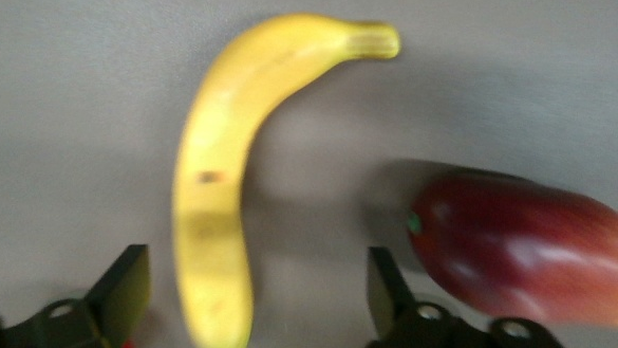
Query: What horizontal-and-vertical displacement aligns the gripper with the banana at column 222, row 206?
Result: left by 0.018 meters / up by 0.018 meters
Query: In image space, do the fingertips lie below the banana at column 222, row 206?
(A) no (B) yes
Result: B
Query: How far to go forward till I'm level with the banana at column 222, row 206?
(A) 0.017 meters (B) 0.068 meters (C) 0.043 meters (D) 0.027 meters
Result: D
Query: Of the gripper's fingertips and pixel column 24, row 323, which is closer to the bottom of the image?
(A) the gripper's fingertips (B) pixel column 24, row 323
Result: B
